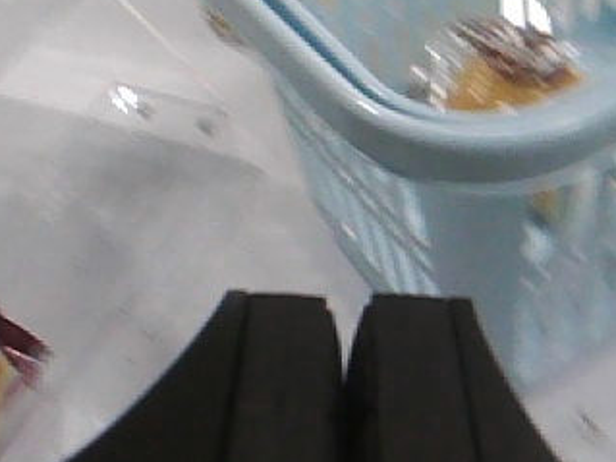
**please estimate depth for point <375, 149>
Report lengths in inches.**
Point <375, 149> sits about 11.7 in away.

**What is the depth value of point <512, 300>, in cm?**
The camera is 36.6 cm from point <512, 300>.

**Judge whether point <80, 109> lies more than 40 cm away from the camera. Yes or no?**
yes

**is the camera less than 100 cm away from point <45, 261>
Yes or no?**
yes

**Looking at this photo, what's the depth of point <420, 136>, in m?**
Somewhere near 0.286 m.

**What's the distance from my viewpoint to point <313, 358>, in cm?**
Roughly 10.1 cm.

